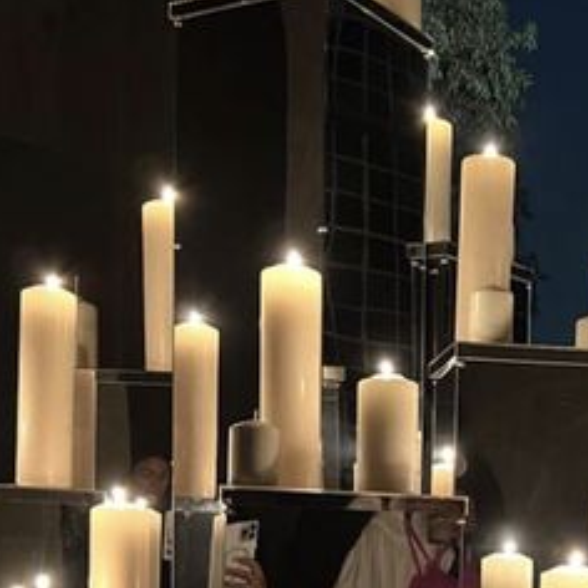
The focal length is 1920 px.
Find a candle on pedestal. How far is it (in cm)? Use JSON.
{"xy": [292, 367], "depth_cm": 267.8}
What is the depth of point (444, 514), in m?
2.606
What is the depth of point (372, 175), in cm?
286.6
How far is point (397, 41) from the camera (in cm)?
289.8
